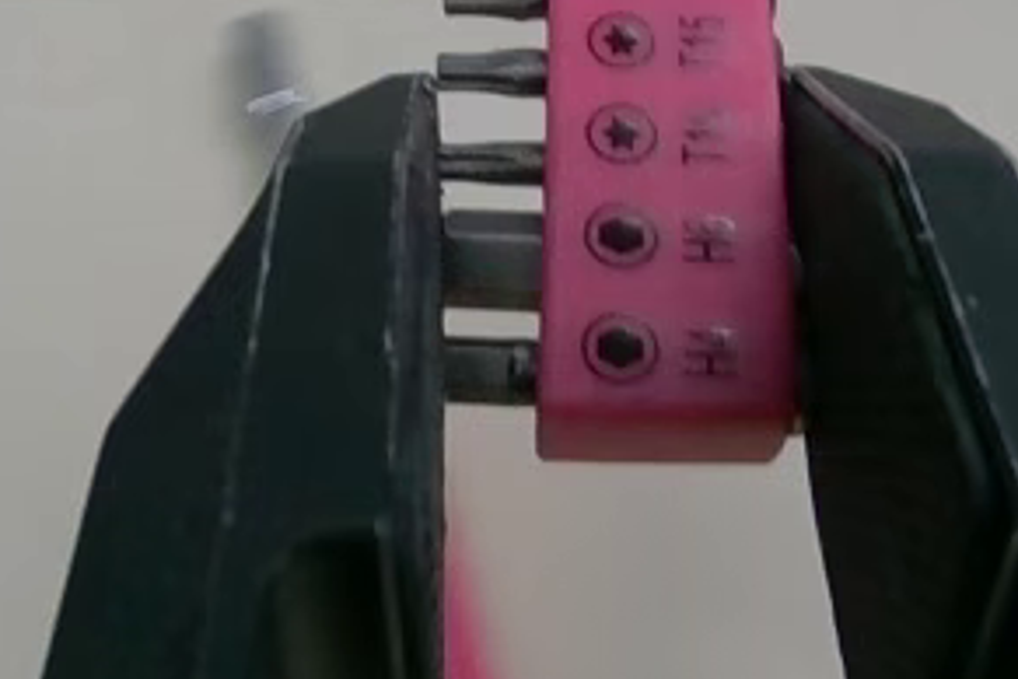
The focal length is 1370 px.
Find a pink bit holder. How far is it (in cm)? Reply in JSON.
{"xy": [666, 155], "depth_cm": 8.8}
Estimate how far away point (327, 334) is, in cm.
6.5
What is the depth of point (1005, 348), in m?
0.063
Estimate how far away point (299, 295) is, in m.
0.067
